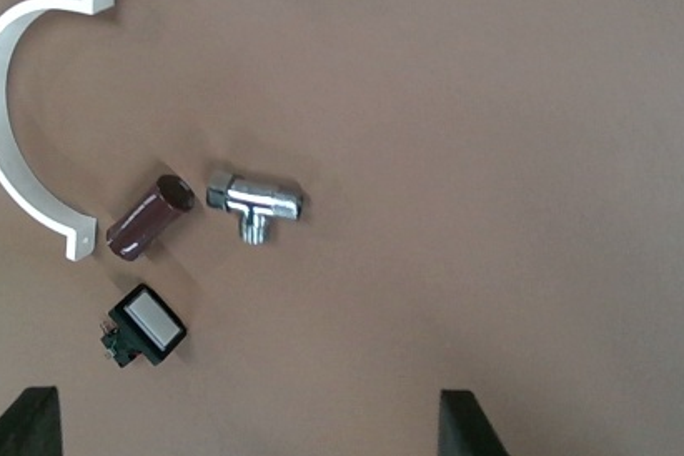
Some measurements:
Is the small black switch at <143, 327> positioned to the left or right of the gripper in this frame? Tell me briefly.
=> Left!
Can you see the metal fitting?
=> Yes.
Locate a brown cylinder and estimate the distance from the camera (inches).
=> <148, 215>, 16.3 inches
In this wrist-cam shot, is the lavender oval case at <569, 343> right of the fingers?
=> I can't see the lavender oval case here.
